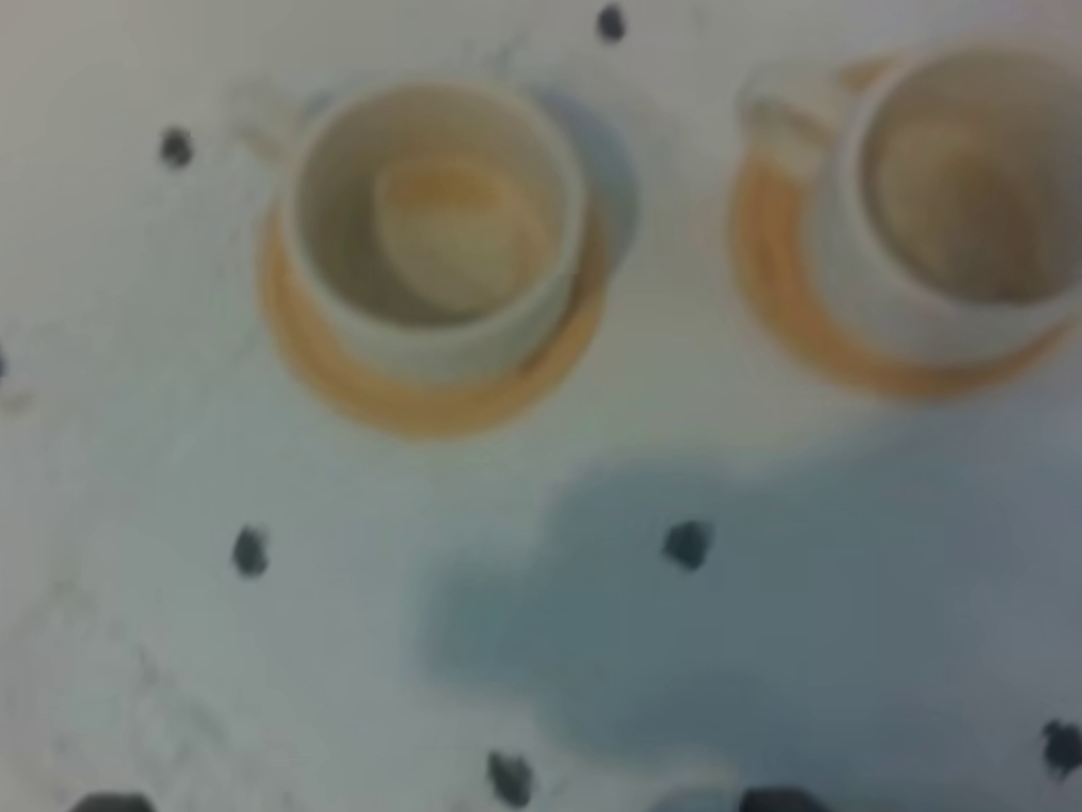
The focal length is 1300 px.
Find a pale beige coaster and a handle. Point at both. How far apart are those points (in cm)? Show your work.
Pale beige coaster: at (418, 412), depth ~ 27.4 cm
Handle: at (793, 101), depth ~ 25.0 cm
Difference across the image ~ 9.1 cm
Depth difference = 27.4 - 25.0 = 2.4 cm
Straight-line distance = sqrt(difference across the image**2 + depth difference**2) = sqrt(9.1**2 + 2.4**2) = 9.4 cm
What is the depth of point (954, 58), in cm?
24.2
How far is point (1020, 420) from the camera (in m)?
0.27
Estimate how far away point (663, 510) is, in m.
0.27
